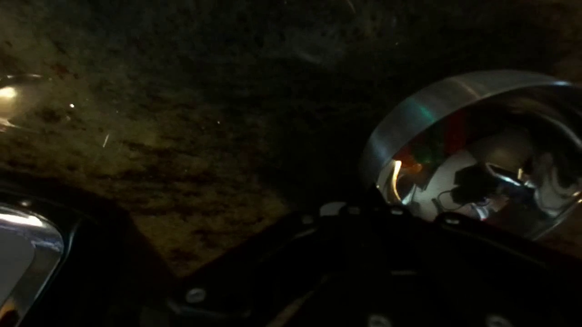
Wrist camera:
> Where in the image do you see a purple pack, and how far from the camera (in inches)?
I can't tell, because I don't see any purple pack.
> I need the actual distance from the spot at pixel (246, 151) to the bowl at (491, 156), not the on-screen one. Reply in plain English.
approx 6.3 inches
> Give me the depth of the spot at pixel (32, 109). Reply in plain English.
Looks like 8.3 inches.
